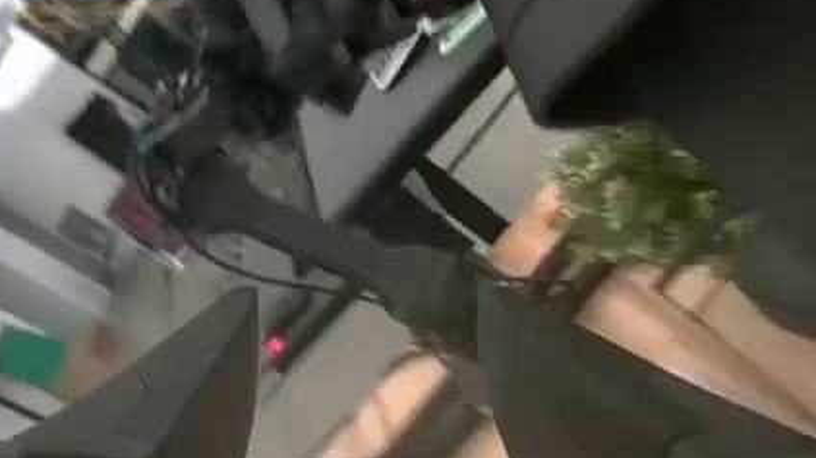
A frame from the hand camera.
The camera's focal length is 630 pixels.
- gripper lateral delta to the plant: Right by 205 millimeters
- end effector to the plant axial: 291 millimeters
